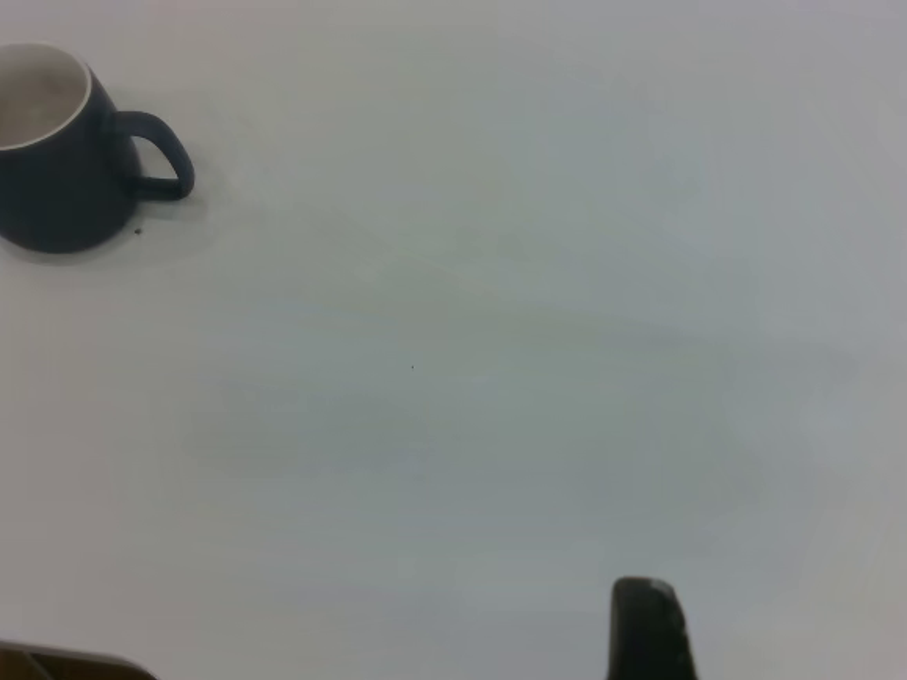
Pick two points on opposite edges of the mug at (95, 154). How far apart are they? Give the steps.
Actual span ≈ 9.8 cm
Edge pixels: (95, 75), (95, 245)
Apparent span = 245 - 75 = 170 px
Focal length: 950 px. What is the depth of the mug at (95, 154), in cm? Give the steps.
Distance from the camera = focal length · actual span / apparent span = 950 · 9.8 / 170 = 54.8 cm
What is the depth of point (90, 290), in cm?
55.2
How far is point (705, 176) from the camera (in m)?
0.603
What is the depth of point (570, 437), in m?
0.511
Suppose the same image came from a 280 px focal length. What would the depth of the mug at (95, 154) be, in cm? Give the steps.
Distance from the camera = focal length · actual span / apparent span = 280 · 9.8 / 170 = 16.1 cm
